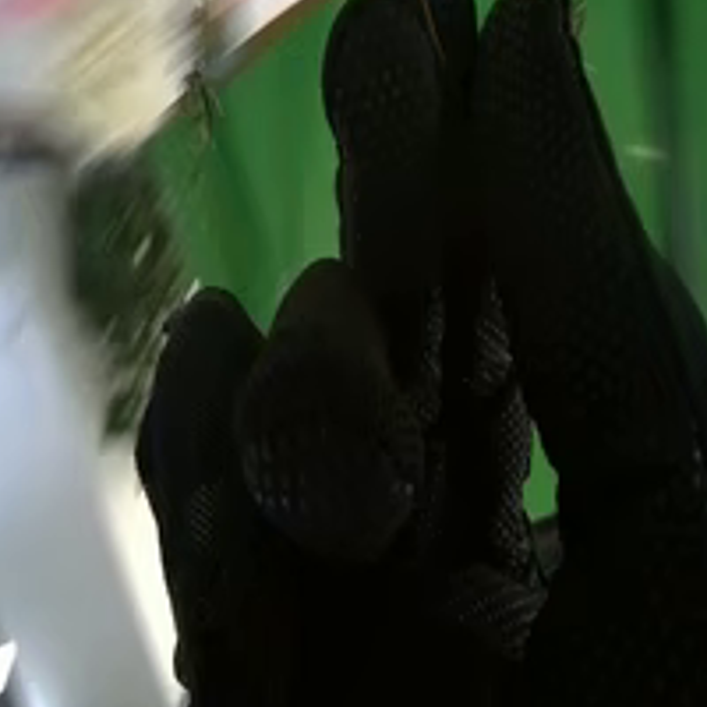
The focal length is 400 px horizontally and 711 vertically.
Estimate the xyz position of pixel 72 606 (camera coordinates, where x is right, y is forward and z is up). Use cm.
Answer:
(-189.5, 274.3, -95.9)

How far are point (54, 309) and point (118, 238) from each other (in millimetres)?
448

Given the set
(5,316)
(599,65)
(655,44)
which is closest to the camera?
(655,44)

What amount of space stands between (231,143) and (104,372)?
1.935m

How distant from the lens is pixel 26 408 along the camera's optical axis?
2548 mm

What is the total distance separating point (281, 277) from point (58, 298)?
6.572 feet

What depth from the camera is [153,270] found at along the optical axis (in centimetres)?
277.2

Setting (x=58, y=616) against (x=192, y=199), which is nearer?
(x=192, y=199)

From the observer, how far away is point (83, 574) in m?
2.708

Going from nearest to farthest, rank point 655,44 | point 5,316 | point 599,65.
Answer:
1. point 655,44
2. point 599,65
3. point 5,316

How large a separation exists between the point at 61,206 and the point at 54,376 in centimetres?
65.9

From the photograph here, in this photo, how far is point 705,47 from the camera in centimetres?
104.9

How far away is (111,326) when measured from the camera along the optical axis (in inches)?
110.49

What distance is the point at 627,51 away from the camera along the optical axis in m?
1.097

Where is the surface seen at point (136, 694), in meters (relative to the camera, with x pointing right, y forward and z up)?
(-1.515, 2.832, -1.339)

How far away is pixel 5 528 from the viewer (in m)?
2.670

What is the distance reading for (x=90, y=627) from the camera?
9.074ft

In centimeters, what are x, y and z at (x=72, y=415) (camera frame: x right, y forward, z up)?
(-179.4, 258.6, -22.2)

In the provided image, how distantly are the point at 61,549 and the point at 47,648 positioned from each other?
46.1 cm

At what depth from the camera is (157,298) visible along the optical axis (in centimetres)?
280.0

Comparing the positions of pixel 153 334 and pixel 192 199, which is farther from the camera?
pixel 153 334

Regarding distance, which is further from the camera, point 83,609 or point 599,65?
point 83,609

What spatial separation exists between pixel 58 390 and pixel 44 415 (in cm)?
13.3
